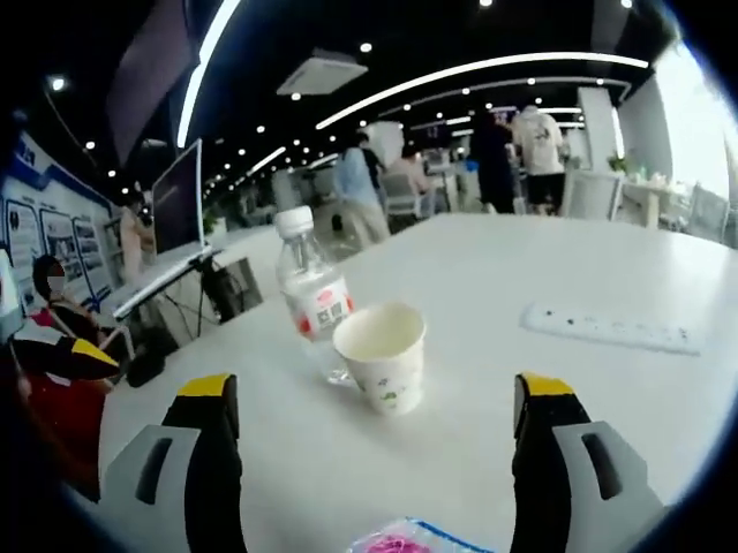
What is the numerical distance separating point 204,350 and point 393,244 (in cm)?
52.4

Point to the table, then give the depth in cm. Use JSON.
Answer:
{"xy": [520, 265], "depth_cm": 38.8}

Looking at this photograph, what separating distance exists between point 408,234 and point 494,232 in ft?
0.842

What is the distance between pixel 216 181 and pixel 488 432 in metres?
4.950

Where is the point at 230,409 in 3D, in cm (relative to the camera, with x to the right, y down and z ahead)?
(-6.0, 5.7, 7.7)

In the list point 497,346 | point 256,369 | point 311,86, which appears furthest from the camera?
point 311,86

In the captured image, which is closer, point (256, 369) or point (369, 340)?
point (369, 340)

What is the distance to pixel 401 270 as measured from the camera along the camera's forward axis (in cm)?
48.6

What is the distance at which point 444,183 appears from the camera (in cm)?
312.8

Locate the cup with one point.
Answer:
(381, 358)

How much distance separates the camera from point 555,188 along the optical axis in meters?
1.772

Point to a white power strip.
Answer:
[611, 330]

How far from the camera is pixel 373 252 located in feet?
2.079

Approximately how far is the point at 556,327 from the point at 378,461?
9.35 inches

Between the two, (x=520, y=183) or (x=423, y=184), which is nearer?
(x=520, y=183)

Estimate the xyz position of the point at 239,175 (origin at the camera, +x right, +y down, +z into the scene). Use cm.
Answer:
(-260.5, -186.2, 395.9)

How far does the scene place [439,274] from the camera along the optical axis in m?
0.431

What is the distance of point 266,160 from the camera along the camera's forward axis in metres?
4.289

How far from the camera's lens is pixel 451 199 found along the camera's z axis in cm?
331.2

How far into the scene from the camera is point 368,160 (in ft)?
8.535
